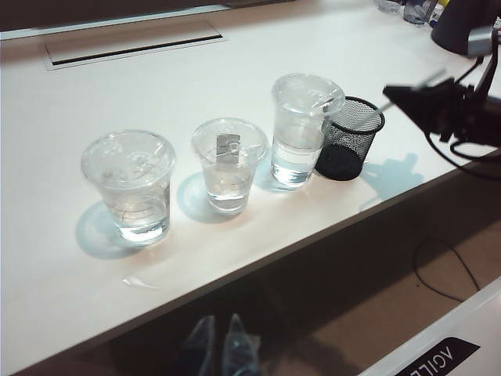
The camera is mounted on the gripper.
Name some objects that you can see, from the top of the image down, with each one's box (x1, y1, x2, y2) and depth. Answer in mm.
clear plastic cup: [272, 74, 345, 188]; 458 mm
black mesh pen holder: [315, 96, 385, 181]; 546 mm
clear plastic cup: [192, 118, 268, 215]; 446 mm
clear plastic cup: [81, 130, 175, 245]; 381 mm

